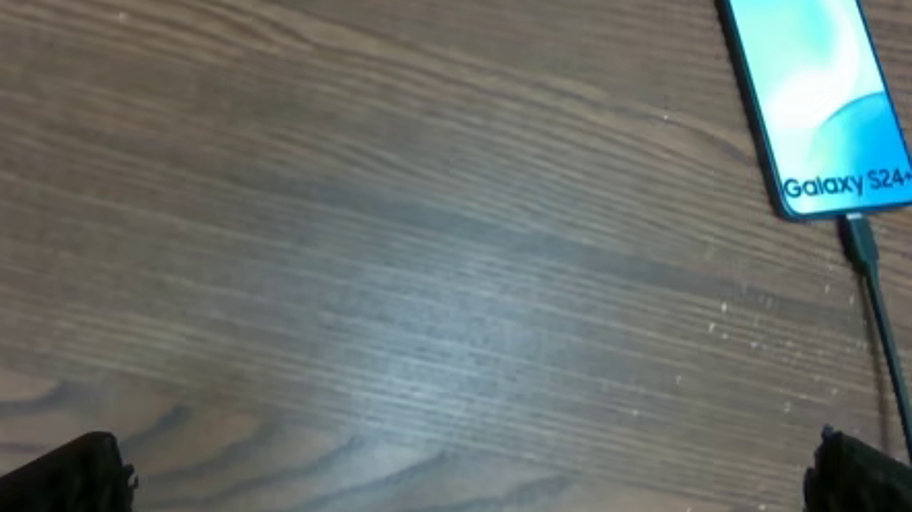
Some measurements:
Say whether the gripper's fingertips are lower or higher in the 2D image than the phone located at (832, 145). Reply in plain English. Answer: In the 2D image, the gripper's fingertips appear lower than the phone located at (832, 145).
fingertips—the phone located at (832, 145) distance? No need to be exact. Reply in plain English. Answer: Distance from the fingertips to the phone: 29 centimetres.
